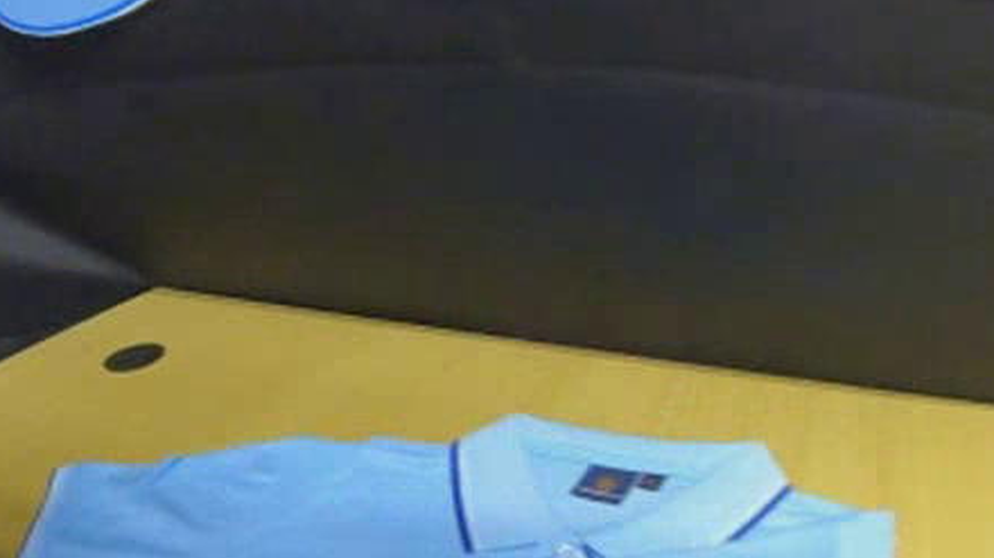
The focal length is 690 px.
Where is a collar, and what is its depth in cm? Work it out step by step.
Pixel: (733, 489)
Endpoints: (452, 483), (786, 489)
Size in the image = sqrt((786 - 452)^2 + (489 - 483)^2) = 334 px
Actual size: about 17.8 cm
Depth = focal length * actual size / size in the image = 690 * 17.8 / 334 = 36.8 cm
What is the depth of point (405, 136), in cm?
38.1
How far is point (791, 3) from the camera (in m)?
0.262
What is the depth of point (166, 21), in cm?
33.2
